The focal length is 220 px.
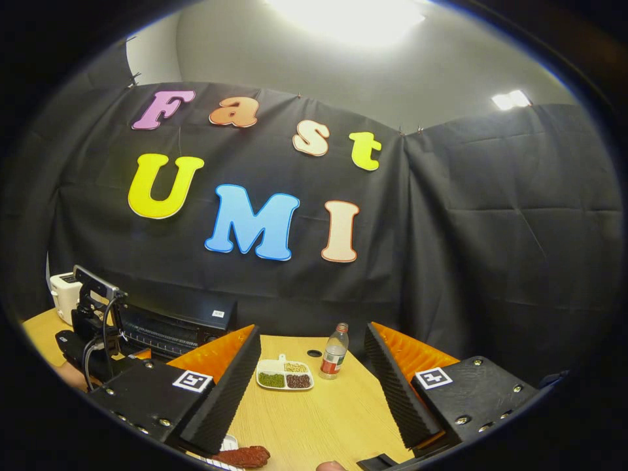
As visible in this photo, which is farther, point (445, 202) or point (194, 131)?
point (445, 202)

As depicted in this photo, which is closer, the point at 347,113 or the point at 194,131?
the point at 194,131

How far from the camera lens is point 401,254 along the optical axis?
3.283 ft

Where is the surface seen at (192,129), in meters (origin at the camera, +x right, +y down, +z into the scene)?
(-0.542, -0.549, 0.720)

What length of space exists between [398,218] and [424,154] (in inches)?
19.99

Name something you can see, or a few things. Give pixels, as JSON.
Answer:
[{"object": "food", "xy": [243, 455]}]

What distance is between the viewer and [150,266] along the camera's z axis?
24.74 inches

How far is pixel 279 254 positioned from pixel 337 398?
604mm

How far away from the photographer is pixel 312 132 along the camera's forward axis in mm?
950

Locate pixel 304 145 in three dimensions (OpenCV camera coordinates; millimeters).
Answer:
(-43, -484, 917)

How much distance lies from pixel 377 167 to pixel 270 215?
26.50 inches

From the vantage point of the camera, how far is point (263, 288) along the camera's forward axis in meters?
0.767

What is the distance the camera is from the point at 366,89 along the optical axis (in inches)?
45.60

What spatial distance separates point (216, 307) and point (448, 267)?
3.082 ft

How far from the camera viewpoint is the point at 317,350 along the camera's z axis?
627mm

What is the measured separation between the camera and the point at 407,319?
2.803ft

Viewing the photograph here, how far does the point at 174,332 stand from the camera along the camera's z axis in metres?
0.451

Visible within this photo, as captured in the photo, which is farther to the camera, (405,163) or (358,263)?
(405,163)
